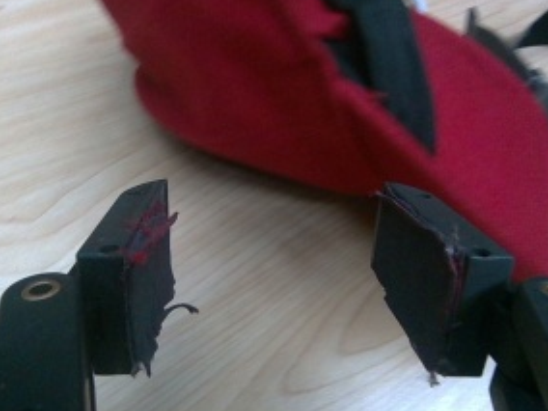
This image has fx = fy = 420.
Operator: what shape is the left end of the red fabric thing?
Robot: it has a smooth, rounded edge.
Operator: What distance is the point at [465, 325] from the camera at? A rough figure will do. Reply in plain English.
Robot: The point at [465, 325] is at a depth of 0.08 m.
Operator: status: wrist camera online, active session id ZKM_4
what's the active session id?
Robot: the active session id is ZKM_4.
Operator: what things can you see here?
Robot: red fabric item with a black strap, wooden surface, black gripper fingers
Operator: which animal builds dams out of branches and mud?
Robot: a beaver
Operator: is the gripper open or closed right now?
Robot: open
